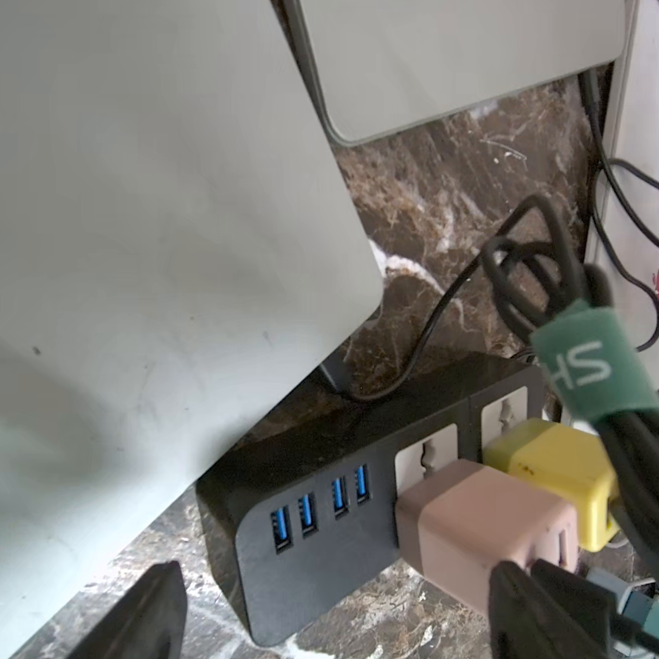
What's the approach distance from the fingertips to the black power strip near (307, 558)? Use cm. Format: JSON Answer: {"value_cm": 2.7}
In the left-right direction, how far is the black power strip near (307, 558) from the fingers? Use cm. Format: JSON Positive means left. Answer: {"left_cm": 0.7}
